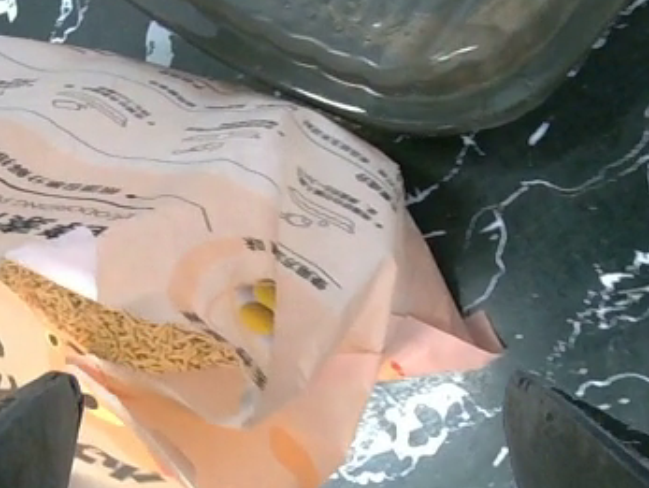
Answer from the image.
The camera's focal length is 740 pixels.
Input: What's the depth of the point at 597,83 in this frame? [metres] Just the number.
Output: 0.304
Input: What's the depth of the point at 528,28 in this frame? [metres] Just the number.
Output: 0.223
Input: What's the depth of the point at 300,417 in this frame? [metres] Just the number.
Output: 0.197
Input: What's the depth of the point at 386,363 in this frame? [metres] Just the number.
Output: 0.303
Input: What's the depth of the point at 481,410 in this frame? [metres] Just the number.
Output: 0.324
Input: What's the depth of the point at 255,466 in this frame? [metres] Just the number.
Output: 0.183
